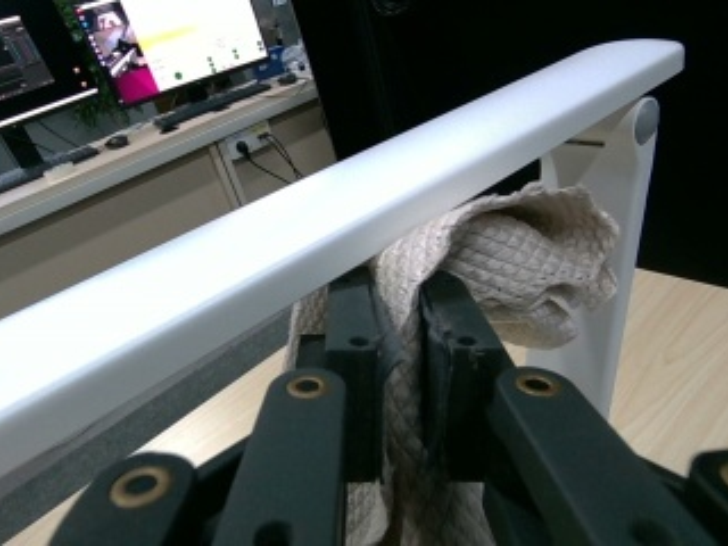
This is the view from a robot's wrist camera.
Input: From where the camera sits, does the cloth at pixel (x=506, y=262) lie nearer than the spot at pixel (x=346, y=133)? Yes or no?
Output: Yes.
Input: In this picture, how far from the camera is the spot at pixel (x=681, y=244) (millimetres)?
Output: 1206 mm.
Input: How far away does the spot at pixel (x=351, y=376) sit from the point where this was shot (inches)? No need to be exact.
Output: 3 in.
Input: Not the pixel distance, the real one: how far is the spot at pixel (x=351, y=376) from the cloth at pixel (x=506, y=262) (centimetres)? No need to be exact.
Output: 6 cm.
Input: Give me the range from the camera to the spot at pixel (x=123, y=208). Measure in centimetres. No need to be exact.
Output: 148 cm.
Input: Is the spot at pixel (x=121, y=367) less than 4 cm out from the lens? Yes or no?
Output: No.
